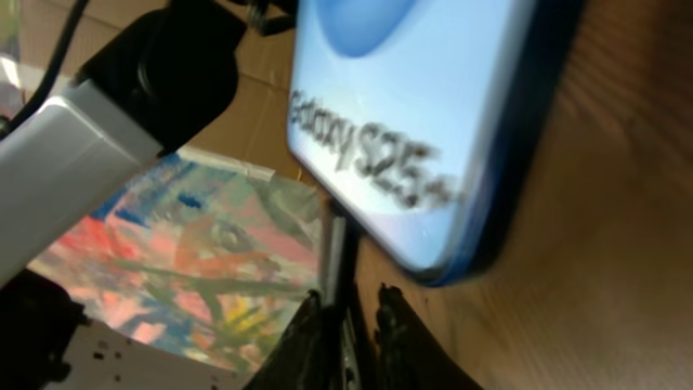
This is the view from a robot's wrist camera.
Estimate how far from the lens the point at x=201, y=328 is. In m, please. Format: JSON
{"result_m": 1.240}
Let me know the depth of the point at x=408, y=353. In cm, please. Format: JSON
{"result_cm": 6.2}
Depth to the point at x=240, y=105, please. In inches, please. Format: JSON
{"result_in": 28.9}
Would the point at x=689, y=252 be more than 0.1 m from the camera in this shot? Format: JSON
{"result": true}
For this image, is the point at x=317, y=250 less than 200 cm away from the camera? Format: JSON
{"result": true}
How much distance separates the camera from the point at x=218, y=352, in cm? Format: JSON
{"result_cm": 135.3}
